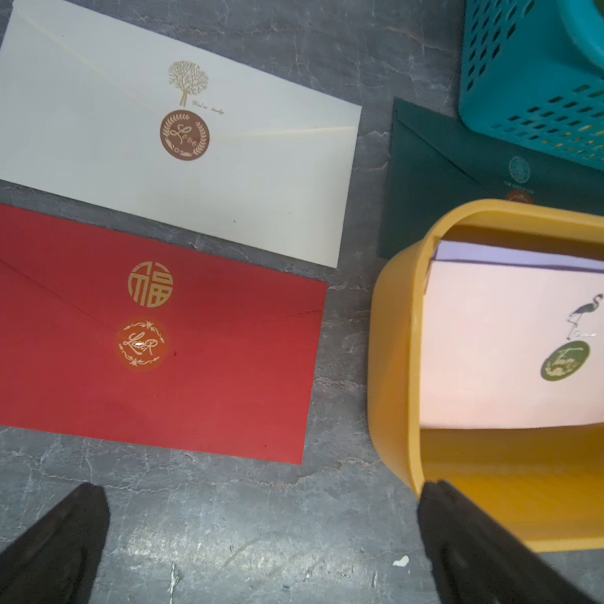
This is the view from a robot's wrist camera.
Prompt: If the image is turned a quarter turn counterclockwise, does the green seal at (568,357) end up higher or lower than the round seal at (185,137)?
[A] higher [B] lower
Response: A

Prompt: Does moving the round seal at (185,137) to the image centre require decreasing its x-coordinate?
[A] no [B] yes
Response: A

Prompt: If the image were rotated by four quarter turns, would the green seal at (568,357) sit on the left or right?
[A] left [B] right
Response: B

